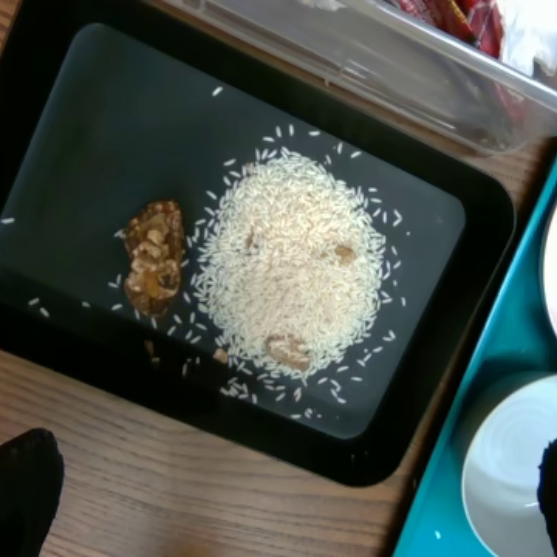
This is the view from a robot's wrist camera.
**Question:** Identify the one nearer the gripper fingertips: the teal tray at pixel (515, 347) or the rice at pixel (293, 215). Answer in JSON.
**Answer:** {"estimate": "rice"}

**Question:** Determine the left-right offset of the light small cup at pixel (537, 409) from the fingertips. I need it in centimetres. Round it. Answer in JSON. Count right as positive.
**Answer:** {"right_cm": 15}

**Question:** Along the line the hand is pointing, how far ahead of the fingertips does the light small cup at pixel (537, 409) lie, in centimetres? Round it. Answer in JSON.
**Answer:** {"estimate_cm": 18}

